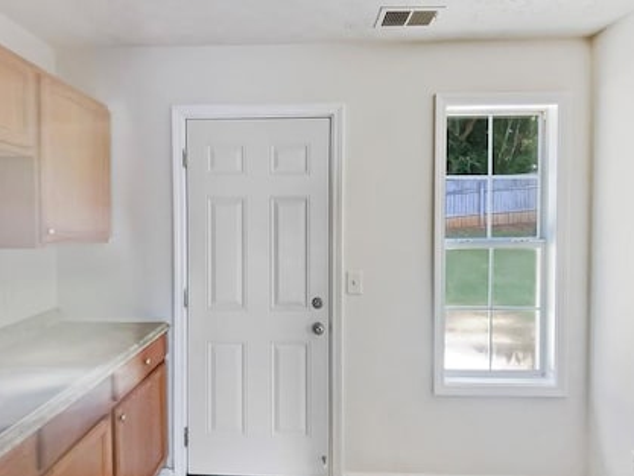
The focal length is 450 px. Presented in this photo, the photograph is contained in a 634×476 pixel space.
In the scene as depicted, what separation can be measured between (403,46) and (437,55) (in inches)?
7.1

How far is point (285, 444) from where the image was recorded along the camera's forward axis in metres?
2.48

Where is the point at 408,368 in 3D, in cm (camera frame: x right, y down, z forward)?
(48, 70, 246)

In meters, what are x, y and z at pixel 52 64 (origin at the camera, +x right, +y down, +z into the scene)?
(-1.44, -0.94, 2.35)

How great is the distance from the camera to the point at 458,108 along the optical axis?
2.44 metres

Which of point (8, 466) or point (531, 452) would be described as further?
point (531, 452)

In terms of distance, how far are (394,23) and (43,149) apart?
1668mm

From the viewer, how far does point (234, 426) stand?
8.12ft

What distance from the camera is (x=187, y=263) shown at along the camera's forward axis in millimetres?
2430

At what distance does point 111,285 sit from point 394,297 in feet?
5.05

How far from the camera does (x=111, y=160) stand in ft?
7.84

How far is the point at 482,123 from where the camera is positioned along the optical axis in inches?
98.5

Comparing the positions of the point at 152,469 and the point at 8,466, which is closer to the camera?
the point at 8,466

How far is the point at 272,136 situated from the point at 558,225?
62.0 inches

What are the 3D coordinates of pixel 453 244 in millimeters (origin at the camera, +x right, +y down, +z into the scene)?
(734, 31, 2498)

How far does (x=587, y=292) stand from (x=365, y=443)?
4.64 ft

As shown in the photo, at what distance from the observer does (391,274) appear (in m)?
2.44

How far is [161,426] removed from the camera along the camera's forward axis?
2.33 metres

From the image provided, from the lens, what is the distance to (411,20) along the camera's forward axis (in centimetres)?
212

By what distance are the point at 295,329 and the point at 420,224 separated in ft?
2.87

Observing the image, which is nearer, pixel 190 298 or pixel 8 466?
pixel 8 466
